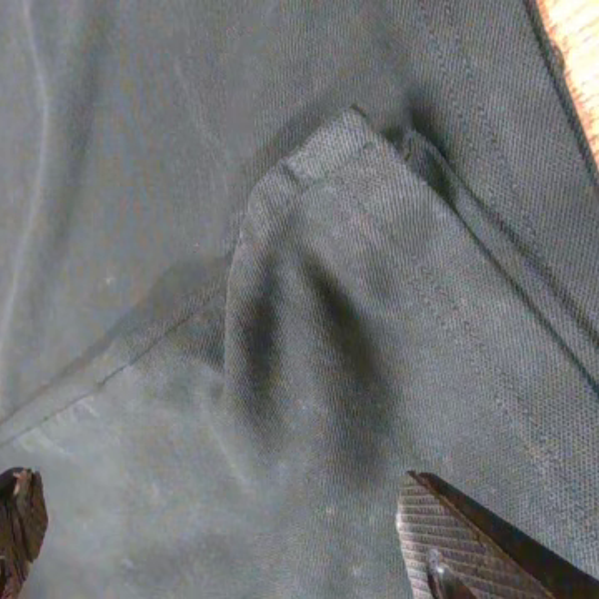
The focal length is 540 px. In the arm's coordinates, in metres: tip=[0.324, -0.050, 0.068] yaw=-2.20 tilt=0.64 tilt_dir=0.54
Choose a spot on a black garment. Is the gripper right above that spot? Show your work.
Black garment: at (243, 297)
Spot straight below the gripper: (375, 374)
Error right in the picture ≈ -0.045 m
Error up in the picture ≈ 0.018 m
Picture right, in the arm's axes = (cos(yaw), sin(yaw)) = (cos(-2.20), sin(-2.20)) = (-0.589, -0.808)
Picture up, in the arm's axes = (-sin(yaw), cos(yaw)) = (0.808, -0.589)
Move = error right · picture right + error up · picture up = -0.045 · (-0.589, -0.808) + 0.018 · (0.808, -0.589) = (0.041, 0.026) m
New position = tip + move = (0.324, -0.050) + (0.041, 0.026) = (0.365, -0.024) m
Length of the move = √(0.041² + 0.026²) = 0.049 m
Lined up (within 0.02 m)? 0.049 ≥ 0.02, so no
